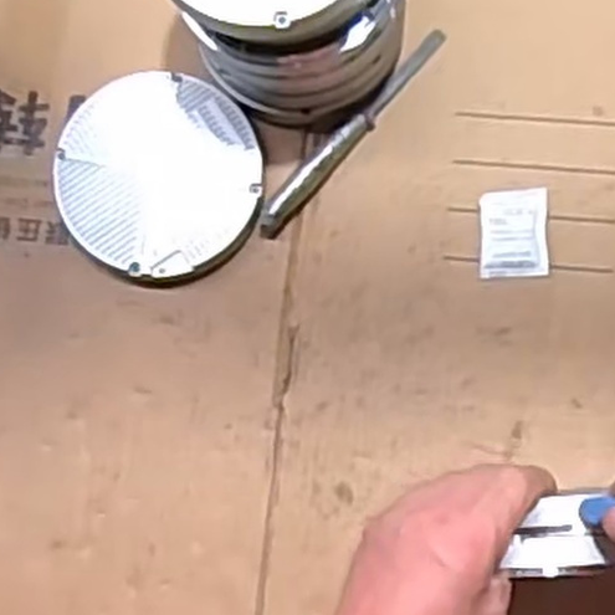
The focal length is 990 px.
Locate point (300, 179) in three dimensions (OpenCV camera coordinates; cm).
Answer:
(-0.5, -8.3, 65.9)

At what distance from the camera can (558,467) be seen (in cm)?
62.3

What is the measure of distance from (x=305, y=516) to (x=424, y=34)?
0.330 metres

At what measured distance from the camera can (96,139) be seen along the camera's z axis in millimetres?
670

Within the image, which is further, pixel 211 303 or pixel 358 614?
pixel 211 303

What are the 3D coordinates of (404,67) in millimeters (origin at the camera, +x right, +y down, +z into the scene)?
(65, -160, 676)

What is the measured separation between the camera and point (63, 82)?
0.697 metres

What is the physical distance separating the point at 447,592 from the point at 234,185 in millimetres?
317

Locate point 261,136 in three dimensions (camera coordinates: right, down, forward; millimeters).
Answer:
(-30, -113, 671)

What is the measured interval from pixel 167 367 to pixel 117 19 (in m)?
0.240

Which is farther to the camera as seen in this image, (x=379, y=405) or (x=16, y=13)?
(x=16, y=13)

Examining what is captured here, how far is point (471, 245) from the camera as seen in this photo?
2.131 feet

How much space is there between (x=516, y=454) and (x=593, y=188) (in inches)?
7.09

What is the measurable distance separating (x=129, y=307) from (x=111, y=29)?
19.2 cm

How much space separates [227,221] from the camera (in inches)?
25.82

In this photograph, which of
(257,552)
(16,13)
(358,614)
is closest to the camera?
(358,614)

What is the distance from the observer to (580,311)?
63.3 centimetres

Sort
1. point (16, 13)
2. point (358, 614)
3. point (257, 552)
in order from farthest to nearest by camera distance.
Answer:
point (16, 13), point (257, 552), point (358, 614)

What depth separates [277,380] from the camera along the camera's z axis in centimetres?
64.7

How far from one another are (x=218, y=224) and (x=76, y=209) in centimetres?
9.4

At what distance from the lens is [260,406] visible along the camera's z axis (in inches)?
25.37

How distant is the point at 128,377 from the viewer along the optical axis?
0.653 metres
